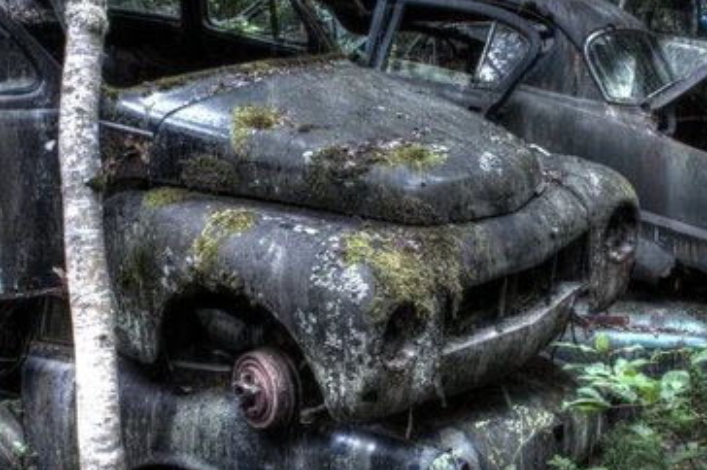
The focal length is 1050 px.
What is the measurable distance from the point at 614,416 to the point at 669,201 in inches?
80.0

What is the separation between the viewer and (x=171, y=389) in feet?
13.4

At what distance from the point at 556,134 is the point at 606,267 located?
231 centimetres

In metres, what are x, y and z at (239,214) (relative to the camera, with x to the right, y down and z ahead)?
(-0.41, -0.07, 3.79)

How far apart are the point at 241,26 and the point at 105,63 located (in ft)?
3.35

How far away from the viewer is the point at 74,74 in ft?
12.3

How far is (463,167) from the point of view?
12.8 feet

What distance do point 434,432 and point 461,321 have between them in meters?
0.42

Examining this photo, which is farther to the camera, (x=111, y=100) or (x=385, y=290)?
(x=111, y=100)

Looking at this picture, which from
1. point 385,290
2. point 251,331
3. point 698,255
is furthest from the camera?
point 698,255

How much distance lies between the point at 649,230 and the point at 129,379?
3.60m

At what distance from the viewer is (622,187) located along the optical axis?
4.76 meters

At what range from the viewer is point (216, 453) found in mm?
3924

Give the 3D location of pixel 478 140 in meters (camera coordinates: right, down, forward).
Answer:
(0.50, -0.38, 4.22)

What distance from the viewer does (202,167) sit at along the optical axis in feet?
13.3

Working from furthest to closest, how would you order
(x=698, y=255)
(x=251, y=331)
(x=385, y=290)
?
(x=698, y=255) > (x=251, y=331) > (x=385, y=290)

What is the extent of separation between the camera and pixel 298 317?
3459 millimetres

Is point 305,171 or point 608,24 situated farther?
point 608,24

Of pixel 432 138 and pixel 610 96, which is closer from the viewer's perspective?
pixel 432 138

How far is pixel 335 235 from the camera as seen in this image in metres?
3.57

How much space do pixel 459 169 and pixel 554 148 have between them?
306cm

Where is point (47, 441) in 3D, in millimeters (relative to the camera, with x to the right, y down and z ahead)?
(-1244, 843, 4347)

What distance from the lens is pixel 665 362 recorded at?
5.50 metres
